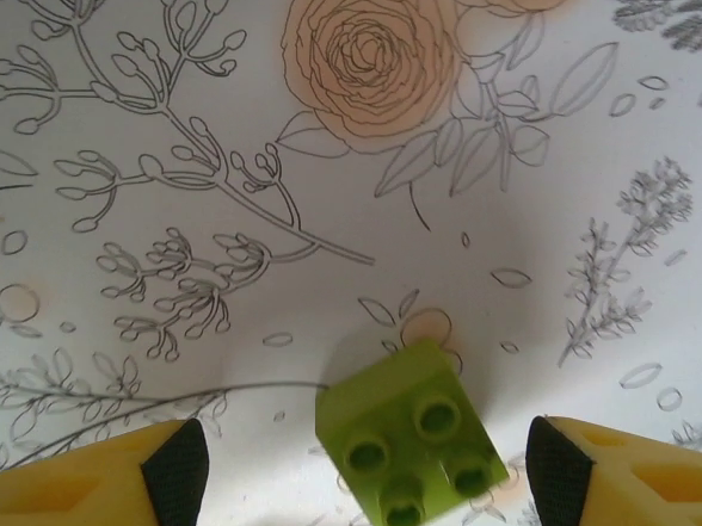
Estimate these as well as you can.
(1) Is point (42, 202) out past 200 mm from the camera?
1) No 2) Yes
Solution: 1)
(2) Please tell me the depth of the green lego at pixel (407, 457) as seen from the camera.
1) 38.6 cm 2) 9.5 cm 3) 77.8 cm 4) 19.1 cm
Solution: 2)
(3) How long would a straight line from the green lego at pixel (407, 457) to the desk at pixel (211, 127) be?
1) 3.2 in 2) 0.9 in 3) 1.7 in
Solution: 1)
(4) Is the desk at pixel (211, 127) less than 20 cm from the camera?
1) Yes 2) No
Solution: 1)
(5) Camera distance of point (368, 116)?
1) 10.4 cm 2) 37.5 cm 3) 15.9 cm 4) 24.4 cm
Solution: 1)
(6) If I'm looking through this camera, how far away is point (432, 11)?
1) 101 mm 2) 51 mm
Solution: 1)
